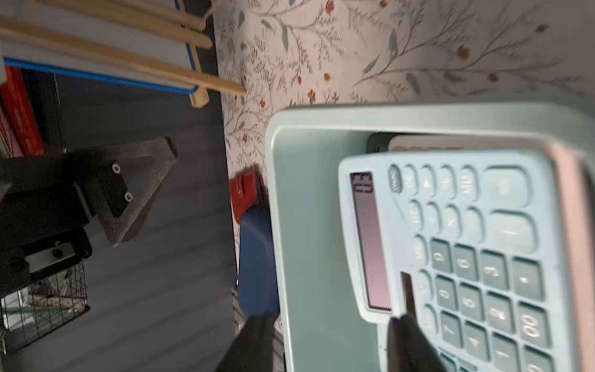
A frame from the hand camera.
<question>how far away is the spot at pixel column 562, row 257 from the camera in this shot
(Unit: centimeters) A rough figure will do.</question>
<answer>Approximately 16 centimeters.</answer>
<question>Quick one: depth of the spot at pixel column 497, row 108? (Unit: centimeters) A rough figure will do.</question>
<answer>Depth: 12 centimeters.</answer>
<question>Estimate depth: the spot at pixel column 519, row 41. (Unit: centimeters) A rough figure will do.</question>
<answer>Maybe 23 centimeters.</answer>
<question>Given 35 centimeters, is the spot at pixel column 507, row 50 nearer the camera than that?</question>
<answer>yes</answer>
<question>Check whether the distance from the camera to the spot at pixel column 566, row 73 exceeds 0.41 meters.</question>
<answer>no</answer>
